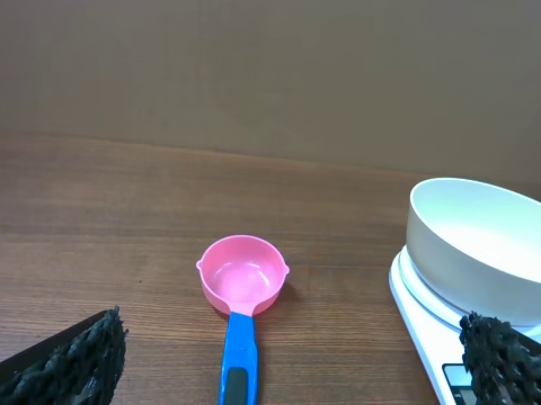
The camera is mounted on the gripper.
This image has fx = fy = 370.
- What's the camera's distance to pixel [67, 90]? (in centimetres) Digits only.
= 56.8
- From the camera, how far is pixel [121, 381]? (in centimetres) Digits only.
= 25.7
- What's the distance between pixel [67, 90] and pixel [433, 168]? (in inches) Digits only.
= 24.2
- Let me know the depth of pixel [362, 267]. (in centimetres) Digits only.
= 38.9
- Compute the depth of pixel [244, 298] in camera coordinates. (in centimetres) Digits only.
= 33.0
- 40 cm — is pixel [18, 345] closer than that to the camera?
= yes
